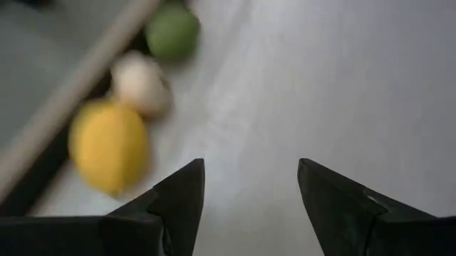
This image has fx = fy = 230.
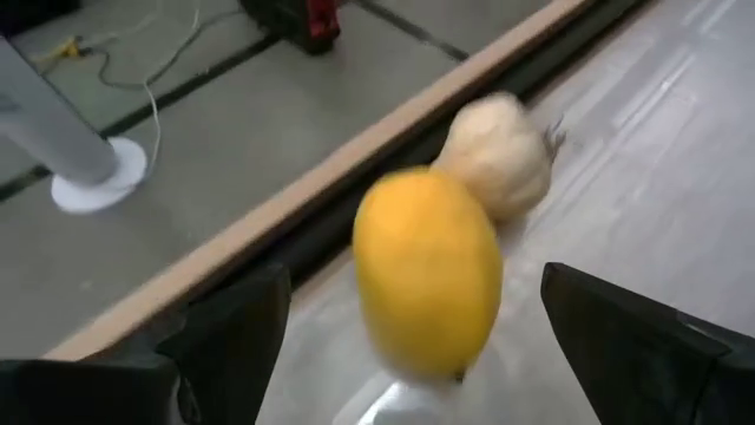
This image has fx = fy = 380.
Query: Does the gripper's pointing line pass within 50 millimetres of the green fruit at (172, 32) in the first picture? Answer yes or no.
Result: no
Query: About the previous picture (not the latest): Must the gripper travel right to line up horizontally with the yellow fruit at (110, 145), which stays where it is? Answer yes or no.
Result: no
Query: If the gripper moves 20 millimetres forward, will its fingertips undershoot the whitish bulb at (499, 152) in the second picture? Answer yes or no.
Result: yes
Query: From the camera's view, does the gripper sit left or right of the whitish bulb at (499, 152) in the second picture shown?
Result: left
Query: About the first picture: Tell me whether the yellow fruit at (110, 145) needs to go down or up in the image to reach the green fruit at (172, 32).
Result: up
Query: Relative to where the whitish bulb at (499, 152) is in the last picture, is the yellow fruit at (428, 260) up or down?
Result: down
